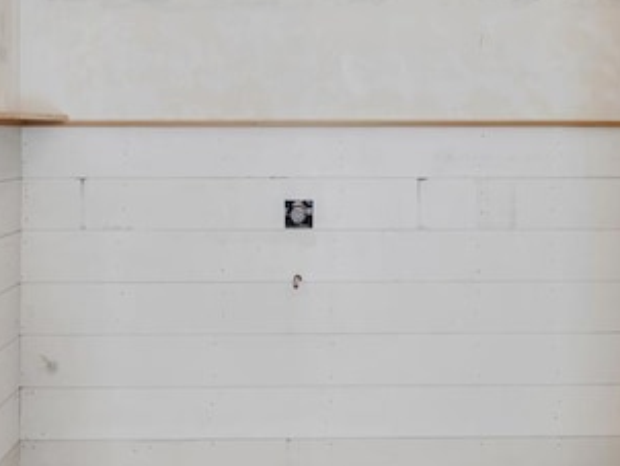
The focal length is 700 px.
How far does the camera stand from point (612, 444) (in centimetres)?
238

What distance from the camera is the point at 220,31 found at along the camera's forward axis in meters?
2.23

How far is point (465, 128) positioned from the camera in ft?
7.40

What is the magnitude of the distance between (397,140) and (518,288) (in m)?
0.63

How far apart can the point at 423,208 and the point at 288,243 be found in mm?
457

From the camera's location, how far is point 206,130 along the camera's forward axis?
2.25 m

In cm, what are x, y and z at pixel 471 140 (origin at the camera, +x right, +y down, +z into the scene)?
(53, -31, 226)

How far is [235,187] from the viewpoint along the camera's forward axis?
227 cm

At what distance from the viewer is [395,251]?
230 centimetres

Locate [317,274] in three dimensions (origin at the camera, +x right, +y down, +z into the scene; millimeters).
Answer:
(24, 126, 2313)

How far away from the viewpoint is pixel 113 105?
7.39 feet

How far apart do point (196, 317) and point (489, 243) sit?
985 millimetres

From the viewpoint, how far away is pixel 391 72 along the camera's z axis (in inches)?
88.5

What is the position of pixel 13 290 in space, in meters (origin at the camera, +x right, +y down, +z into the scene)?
(-0.94, 0.17, 2.25)

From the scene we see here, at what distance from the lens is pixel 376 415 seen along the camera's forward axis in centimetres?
236

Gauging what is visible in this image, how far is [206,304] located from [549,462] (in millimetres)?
1233

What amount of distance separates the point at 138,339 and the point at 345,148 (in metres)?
0.91

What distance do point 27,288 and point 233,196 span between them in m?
0.73
